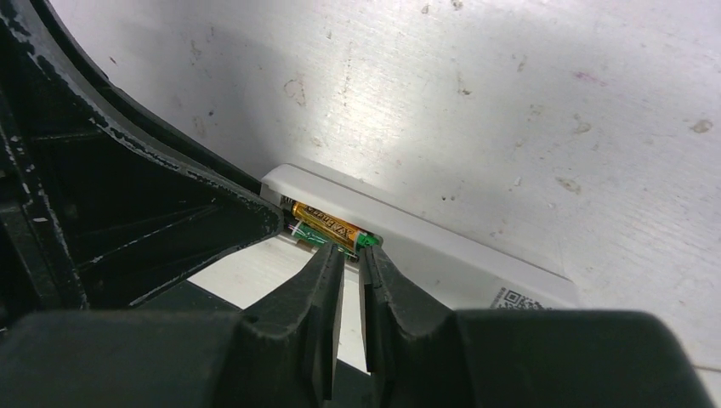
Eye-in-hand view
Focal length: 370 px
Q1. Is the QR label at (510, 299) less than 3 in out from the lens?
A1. No.

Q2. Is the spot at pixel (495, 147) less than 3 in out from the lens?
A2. No.

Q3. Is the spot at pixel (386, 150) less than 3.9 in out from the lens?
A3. No.

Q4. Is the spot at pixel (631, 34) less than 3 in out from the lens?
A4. No.

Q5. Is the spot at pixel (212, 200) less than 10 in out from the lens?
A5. Yes.

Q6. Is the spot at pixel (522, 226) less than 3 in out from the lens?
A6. No.

